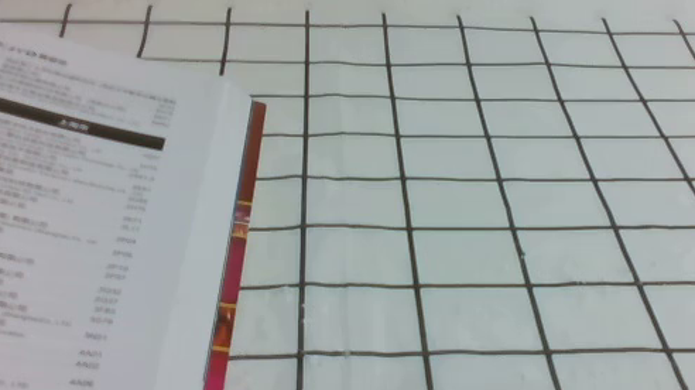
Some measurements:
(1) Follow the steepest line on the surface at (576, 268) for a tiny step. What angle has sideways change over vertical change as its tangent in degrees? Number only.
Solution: 90
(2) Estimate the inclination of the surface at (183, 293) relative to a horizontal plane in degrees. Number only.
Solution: 8
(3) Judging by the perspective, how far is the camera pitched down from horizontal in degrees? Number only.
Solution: 36
